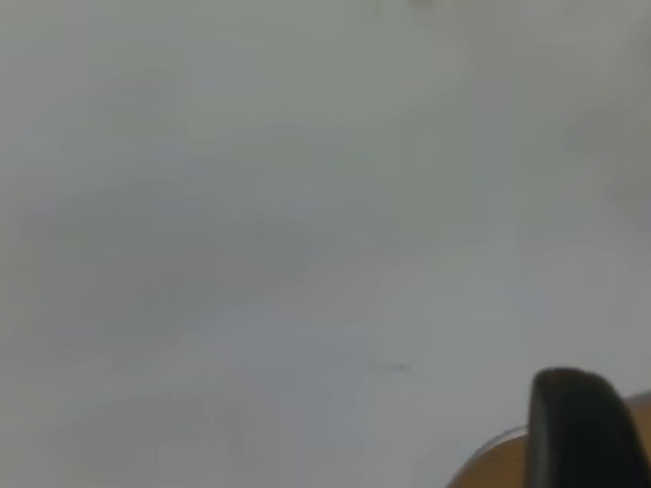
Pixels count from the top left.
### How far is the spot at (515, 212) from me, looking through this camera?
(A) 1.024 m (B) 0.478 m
(B)

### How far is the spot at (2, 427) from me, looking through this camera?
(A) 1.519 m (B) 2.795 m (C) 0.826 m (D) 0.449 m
(D)

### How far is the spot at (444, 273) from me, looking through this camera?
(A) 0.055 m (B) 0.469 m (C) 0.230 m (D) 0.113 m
(B)

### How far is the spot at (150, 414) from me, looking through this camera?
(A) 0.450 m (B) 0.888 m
(A)

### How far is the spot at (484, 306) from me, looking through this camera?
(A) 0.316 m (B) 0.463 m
(B)

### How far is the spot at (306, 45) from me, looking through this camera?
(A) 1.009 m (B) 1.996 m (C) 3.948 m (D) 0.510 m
(D)

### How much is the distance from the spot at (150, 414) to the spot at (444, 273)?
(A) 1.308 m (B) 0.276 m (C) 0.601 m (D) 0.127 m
(D)

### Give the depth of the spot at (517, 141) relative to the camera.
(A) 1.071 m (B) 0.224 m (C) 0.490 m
(C)

